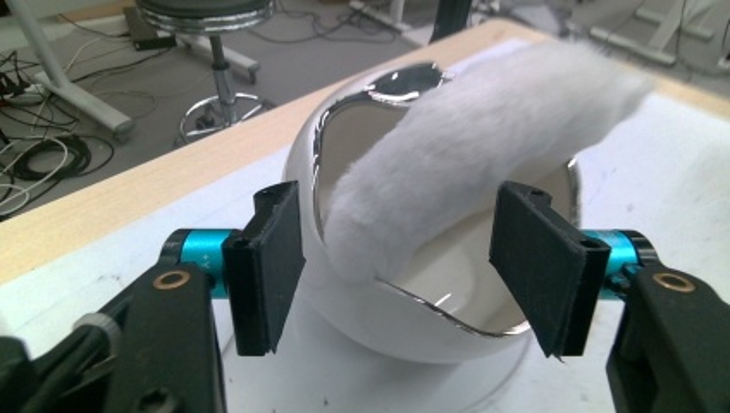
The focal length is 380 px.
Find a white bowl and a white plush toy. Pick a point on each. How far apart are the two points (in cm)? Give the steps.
White bowl: at (441, 315), depth ≈ 11.8 cm
White plush toy: at (532, 105), depth ≈ 8.7 cm
Gap in the image plane ≈ 6.0 cm
Depth gap = 11.8 - 8.7 = 3.1 cm
Distance = sqrt(gap in the image plane^2 + depth gap^2) = sqrt(6.0^2 + 3.1^2) = 6.8 cm
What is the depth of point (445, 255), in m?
0.22
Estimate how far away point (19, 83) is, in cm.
138.0
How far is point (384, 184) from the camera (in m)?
0.09
